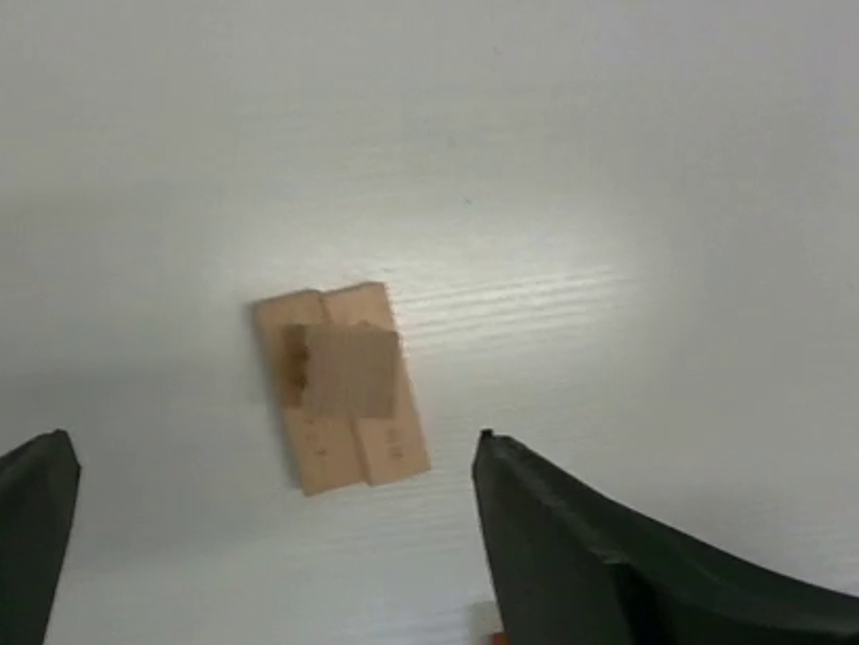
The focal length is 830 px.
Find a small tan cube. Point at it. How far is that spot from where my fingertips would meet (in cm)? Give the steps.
Where the fingertips would meet: pixel (270, 452), depth ≈ 14.9 cm
Small tan cube: pixel (353, 360), depth ≈ 28.9 cm
Ahead = object depth - fingertip depth = 28.9 - 14.9 = 14.0 cm
Right of the fingertips ≈ 2.3 cm
Down from the fingertips ≈ -1.5 cm
Distance = √(ahead² + right² + down²) = √(14.0² + 2.3² + (-1.5)²) = 14.3 cm
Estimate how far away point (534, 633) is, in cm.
11.2
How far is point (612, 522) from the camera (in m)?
0.098
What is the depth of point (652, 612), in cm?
7.4
